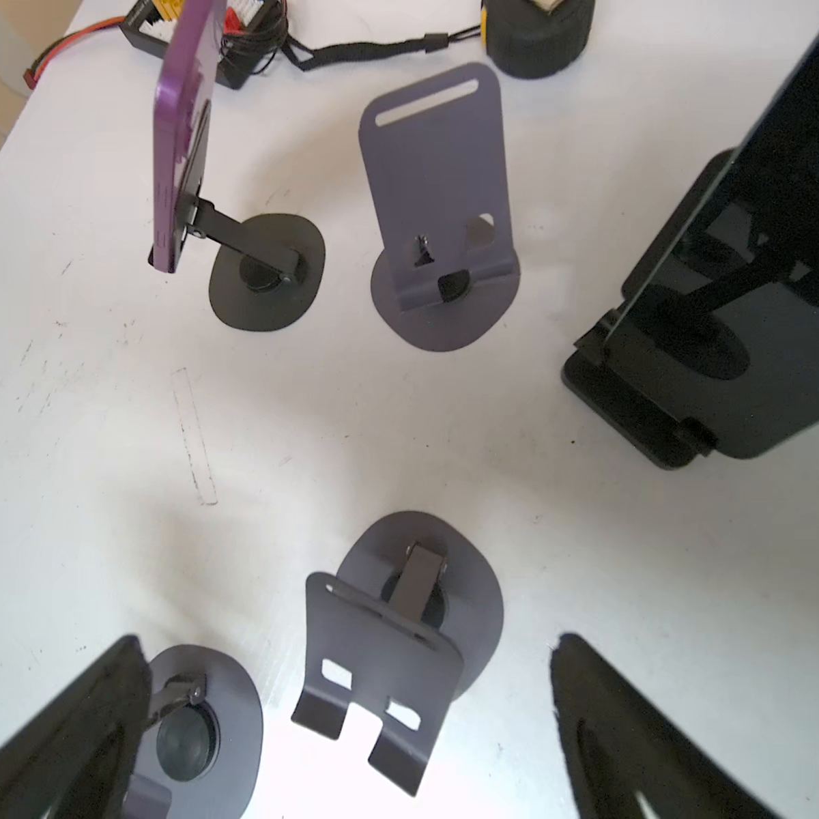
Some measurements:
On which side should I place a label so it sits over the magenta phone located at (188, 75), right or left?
left

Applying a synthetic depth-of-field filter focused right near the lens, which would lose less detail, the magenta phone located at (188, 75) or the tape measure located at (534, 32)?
the magenta phone

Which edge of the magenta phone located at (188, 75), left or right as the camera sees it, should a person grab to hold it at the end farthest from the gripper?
left

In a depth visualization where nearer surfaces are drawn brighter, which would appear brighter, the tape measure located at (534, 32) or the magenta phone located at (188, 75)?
the magenta phone

